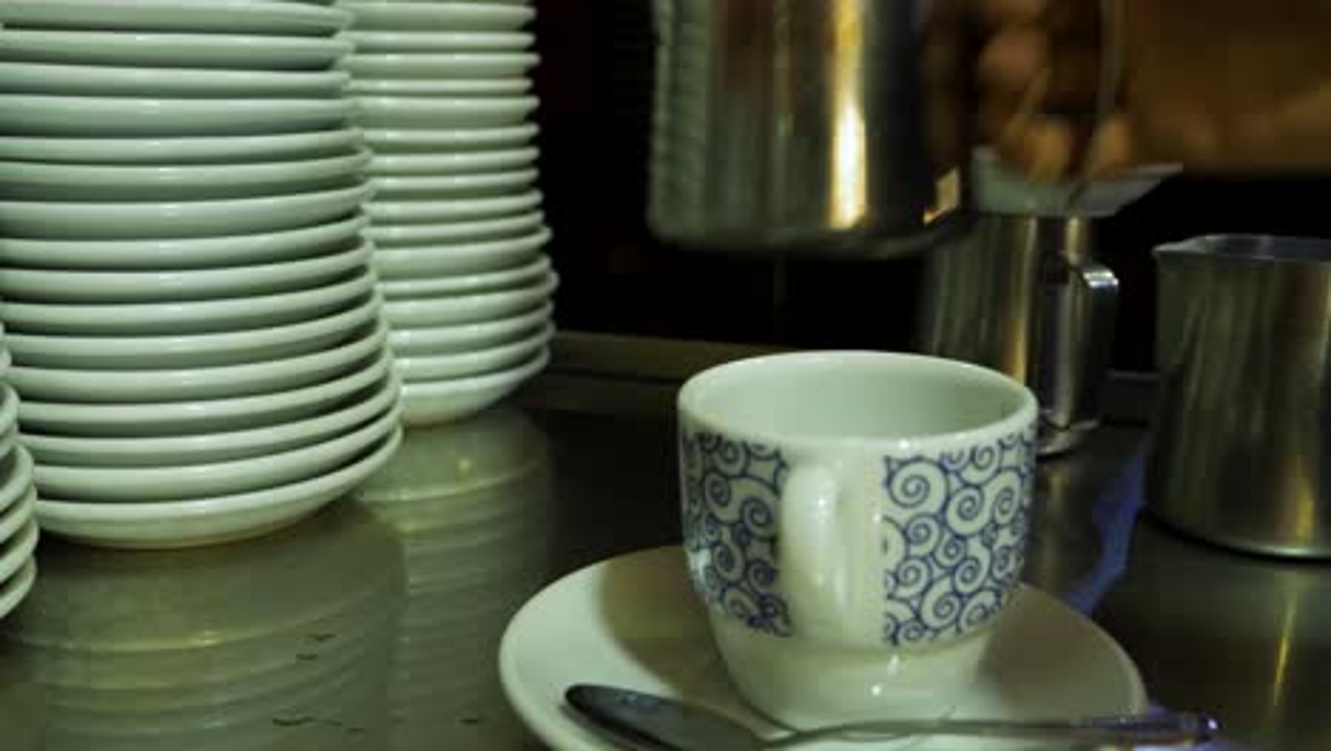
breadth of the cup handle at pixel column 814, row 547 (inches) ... 0.6
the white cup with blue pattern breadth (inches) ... 3.2
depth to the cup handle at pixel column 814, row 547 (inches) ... 17.6
